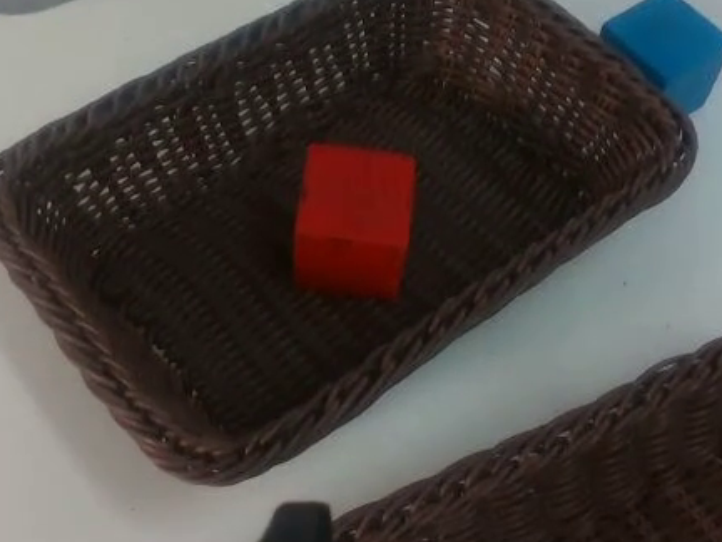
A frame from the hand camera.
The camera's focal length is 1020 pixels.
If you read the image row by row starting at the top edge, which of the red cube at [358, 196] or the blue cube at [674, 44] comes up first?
the blue cube

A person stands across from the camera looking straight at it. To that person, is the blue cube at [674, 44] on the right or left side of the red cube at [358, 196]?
left

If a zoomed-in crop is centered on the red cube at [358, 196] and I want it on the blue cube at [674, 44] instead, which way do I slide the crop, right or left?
right

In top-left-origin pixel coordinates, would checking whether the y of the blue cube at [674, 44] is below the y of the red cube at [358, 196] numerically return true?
yes

